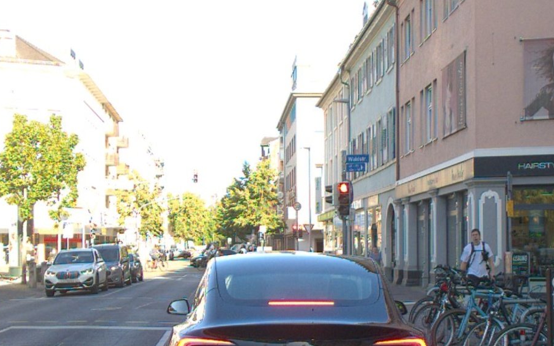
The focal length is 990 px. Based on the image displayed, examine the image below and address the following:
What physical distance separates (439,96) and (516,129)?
18.0ft

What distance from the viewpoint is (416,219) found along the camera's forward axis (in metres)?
37.5

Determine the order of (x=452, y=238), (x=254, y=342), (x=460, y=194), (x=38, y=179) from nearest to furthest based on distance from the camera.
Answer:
1. (x=254, y=342)
2. (x=460, y=194)
3. (x=452, y=238)
4. (x=38, y=179)

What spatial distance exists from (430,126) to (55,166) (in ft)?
59.6

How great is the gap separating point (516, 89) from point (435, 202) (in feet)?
20.6

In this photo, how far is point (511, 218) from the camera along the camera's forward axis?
103ft

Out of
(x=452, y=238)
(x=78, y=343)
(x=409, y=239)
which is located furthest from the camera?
(x=409, y=239)

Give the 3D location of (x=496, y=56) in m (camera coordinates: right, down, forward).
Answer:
(6.05, -3.05, 27.64)

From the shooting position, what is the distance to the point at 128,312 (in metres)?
23.1

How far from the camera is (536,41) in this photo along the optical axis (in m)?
27.2

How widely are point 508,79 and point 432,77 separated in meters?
6.18

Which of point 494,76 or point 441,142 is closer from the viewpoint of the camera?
point 494,76

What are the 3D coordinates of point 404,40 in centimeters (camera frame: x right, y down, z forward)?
(499, -496, 3926)

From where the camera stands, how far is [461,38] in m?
29.5

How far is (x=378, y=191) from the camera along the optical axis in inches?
1774

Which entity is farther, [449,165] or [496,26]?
[449,165]

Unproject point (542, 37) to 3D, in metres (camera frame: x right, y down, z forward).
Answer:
(7.22, -3.50, 27.24)

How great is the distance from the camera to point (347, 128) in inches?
2246

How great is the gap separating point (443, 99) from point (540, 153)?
218 inches

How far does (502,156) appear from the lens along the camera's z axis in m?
27.3

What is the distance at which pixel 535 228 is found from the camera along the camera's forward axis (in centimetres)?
3282

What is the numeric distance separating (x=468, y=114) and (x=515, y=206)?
116 inches

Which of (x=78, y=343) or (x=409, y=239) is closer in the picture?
(x=78, y=343)
